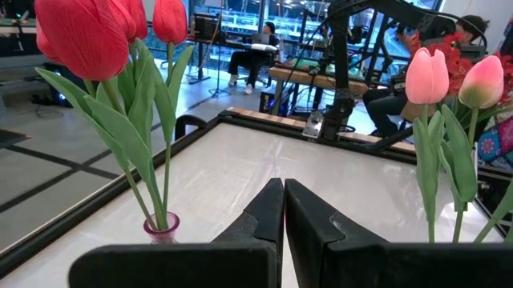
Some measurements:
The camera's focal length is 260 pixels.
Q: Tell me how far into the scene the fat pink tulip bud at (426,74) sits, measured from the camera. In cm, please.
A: about 21.6 centimeters
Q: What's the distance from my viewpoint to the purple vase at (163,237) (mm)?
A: about 276 millimeters
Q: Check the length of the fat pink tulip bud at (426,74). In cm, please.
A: about 4.6 centimeters
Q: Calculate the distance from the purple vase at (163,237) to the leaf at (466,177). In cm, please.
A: about 31.1 centimeters
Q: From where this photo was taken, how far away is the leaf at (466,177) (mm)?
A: about 248 millimeters
